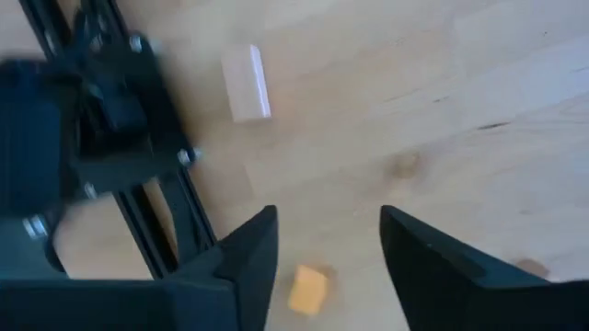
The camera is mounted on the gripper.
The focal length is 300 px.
From this photo, how wide is the tan block located at 246,83? Tell me briefly. About 3.6 centimeters across.
what is distance of the orange block located at 308,290 to the camera
Answer in a sentence. I'd estimate 30.8 centimeters.
How long is the tan block located at 246,83 physically? Tell me briefly. close to 6.8 centimeters
how far apart the tan block located at 246,83 and the orange block located at 308,290
Tell me briefly. About 21.6 centimeters.
In this picture, how far from the camera is the tan block located at 246,83? Tell me briefly. Looks like 27.5 centimeters.
